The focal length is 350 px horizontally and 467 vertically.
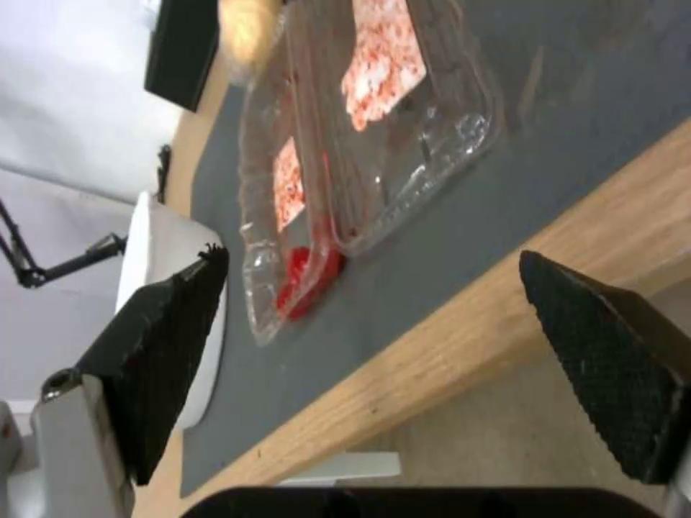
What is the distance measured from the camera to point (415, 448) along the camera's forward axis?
1209 mm

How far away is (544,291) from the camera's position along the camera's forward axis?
0.108 metres

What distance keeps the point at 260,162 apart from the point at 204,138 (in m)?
0.368

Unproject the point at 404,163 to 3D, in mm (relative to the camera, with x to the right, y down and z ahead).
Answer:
(33, -40, 204)

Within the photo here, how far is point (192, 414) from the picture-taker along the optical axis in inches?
16.60

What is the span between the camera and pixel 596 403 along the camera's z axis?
0.087m

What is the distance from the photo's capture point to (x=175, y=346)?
91 millimetres

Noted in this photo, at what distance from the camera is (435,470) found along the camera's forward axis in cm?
113.9

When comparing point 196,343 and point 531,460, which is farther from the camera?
point 531,460

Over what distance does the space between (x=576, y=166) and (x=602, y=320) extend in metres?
0.068

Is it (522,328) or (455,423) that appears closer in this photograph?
(522,328)

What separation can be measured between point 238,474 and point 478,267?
0.287 metres

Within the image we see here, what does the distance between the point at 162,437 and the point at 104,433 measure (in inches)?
0.75

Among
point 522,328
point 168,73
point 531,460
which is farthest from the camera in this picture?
point 531,460

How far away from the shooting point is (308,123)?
27.2 cm

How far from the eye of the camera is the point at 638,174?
0.119 meters

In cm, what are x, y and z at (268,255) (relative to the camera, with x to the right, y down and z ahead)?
(-6.5, -0.1, 28.7)

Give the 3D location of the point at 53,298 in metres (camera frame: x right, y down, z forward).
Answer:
(-0.919, 0.101, 1.079)

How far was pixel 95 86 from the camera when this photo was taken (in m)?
0.776

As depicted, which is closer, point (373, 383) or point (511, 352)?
point (511, 352)

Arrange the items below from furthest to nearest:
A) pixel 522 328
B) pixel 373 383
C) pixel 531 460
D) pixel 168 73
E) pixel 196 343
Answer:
pixel 531 460
pixel 168 73
pixel 373 383
pixel 522 328
pixel 196 343

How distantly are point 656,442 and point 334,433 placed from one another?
7.22 inches

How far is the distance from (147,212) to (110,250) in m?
0.599
